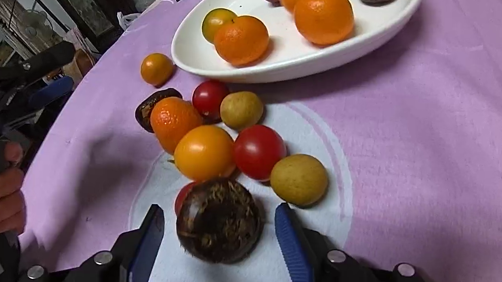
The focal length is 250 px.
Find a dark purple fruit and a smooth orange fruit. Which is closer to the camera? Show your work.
Dark purple fruit: pixel (219, 218), depth ~ 10.6 cm
Smooth orange fruit: pixel (324, 18), depth ~ 13.9 cm
Depths: 10.6 < 13.9
Closer to the camera: dark purple fruit
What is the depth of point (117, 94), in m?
0.328
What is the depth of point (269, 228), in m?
0.123
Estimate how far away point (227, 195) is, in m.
0.109
